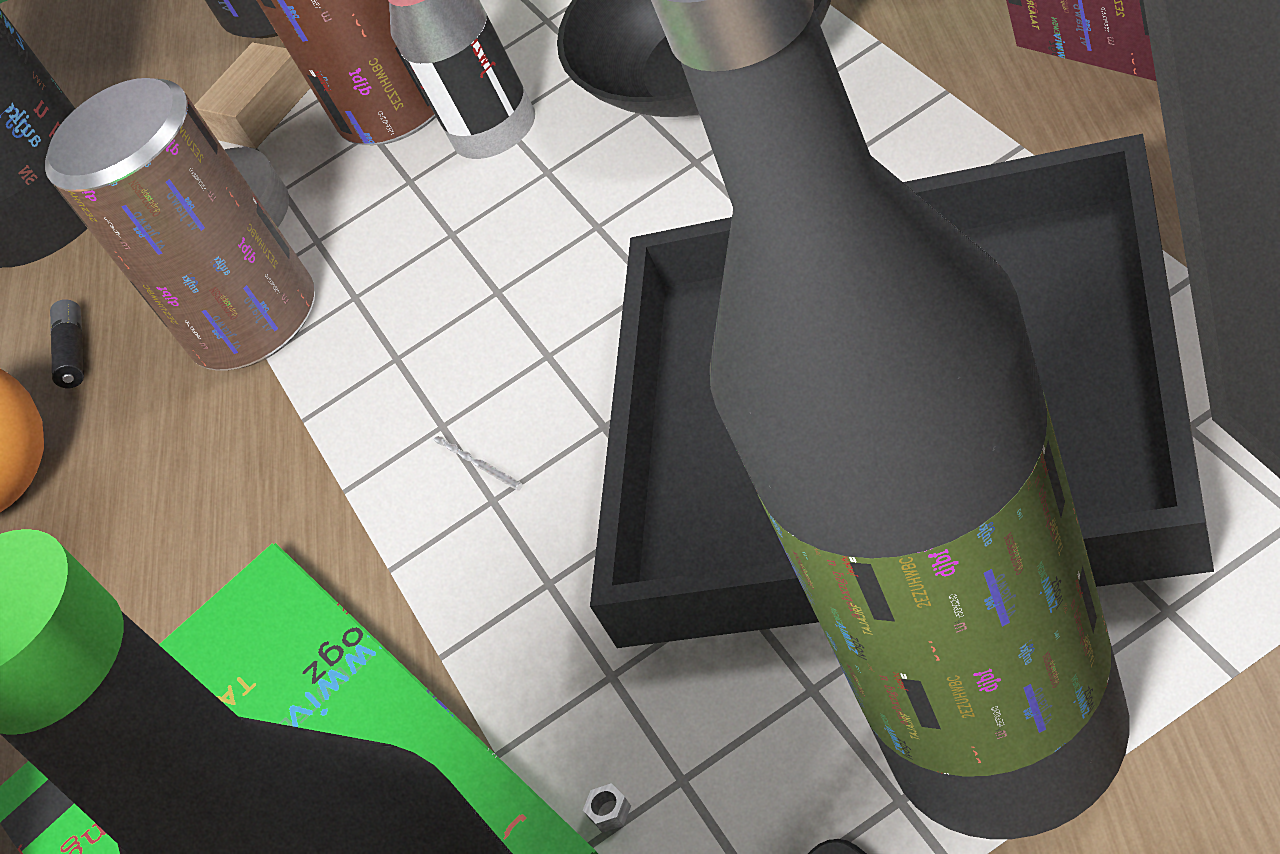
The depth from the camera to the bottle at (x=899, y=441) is 39.4 cm.
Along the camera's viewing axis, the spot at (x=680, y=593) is 59.6 cm out.
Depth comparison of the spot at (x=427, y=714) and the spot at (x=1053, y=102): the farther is the spot at (x=1053, y=102).
